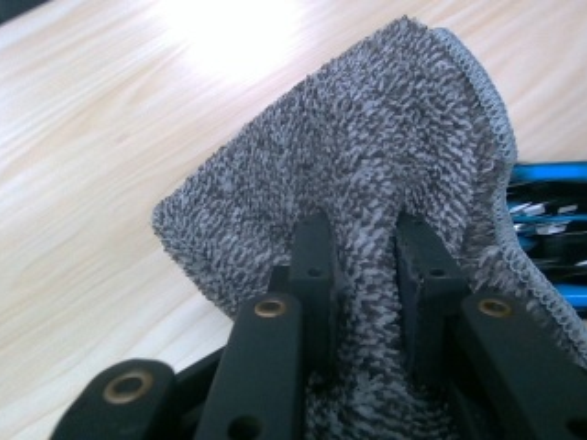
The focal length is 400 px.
Of the surface at column 312, row 246 and the surface at column 153, row 310, the one with the larger depth is the surface at column 153, row 310.
Of the surface at column 288, row 301 and the surface at column 241, row 125, the one in front from the camera's view is the surface at column 288, row 301.
Between the surface at column 107, row 321 and the surface at column 567, row 24, the one that comes first in depth is the surface at column 107, row 321.
Along the camera's viewing axis, the surface at column 26, row 275 is 20 cm out.
Taking depth into account, the surface at column 107, row 321 and the surface at column 26, row 275 are 5 cm apart.
